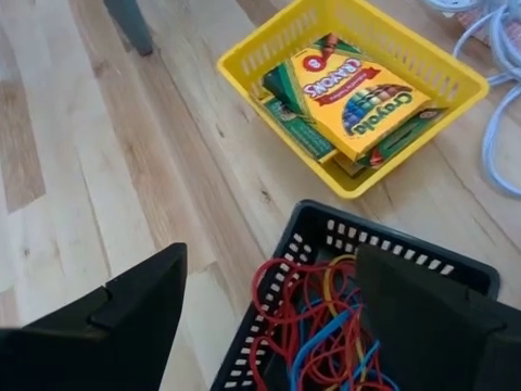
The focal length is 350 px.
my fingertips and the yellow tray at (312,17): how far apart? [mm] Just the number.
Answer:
251
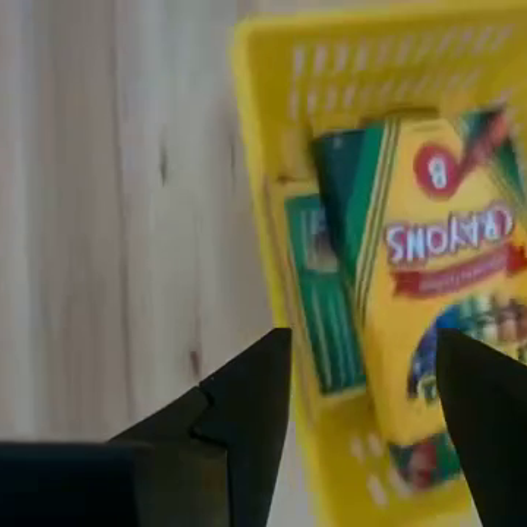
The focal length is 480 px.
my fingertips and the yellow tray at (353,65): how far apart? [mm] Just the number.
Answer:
97
